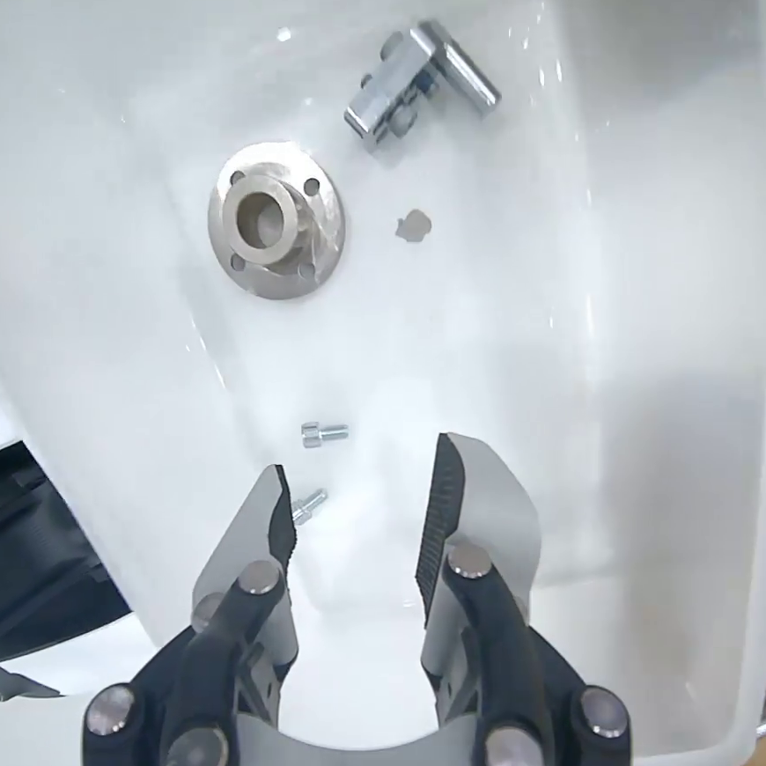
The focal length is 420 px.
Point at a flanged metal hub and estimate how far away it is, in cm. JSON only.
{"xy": [277, 225], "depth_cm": 17.0}
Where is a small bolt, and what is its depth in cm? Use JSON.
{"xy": [316, 435], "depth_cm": 21.7}
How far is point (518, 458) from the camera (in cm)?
21.0
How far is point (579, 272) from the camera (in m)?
0.17
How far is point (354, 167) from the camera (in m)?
0.17
